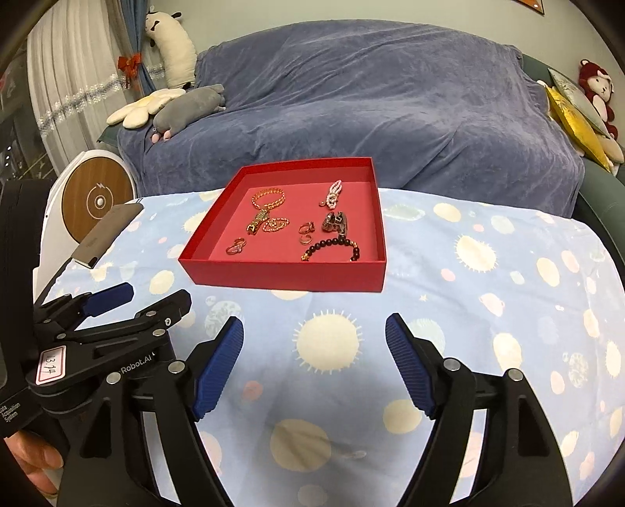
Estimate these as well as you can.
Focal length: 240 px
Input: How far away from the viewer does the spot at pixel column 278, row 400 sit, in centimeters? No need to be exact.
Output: Its depth is about 19 cm.
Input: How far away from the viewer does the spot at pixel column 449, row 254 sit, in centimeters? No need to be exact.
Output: Its depth is about 28 cm.
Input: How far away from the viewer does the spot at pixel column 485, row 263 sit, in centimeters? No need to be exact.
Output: Its depth is about 26 cm.
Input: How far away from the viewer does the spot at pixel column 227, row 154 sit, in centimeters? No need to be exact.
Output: Its depth is about 85 cm.
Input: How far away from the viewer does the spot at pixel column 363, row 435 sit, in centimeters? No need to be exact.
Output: Its depth is about 16 cm.
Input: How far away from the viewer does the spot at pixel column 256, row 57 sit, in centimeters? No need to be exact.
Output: Its depth is about 103 cm.
